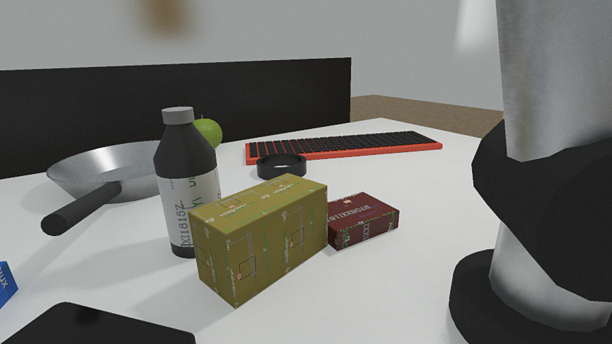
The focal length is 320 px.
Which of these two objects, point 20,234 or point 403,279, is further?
point 20,234

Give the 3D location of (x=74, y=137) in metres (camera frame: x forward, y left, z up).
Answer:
(0.792, 0.580, 0.087)

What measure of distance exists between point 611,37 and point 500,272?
161 millimetres

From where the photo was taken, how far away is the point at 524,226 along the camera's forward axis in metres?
0.18

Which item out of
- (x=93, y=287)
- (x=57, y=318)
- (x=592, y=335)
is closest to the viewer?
(x=592, y=335)

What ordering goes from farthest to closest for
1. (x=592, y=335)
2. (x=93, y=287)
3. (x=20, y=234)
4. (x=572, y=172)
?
(x=20, y=234) → (x=93, y=287) → (x=592, y=335) → (x=572, y=172)

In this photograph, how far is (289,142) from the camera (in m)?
0.75

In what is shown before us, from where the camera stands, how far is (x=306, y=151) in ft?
2.18

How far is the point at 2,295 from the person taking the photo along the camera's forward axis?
28.8cm

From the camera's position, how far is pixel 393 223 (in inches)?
15.39

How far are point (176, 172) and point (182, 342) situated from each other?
154 mm

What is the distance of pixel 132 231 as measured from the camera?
0.41 meters

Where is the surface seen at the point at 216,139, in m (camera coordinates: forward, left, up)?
(0.724, 0.204, 0.074)

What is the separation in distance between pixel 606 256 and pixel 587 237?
0.02 m

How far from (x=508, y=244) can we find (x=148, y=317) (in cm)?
29.2

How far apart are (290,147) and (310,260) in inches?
15.33

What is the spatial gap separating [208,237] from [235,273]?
39mm

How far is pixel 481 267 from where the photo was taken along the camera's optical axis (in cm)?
26.8

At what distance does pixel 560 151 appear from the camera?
0.17 meters

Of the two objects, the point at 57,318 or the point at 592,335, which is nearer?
the point at 592,335

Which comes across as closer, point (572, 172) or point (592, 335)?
point (572, 172)

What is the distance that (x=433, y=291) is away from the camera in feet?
0.96

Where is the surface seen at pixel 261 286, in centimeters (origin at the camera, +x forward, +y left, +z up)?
(29.5, 4.1, -10.7)
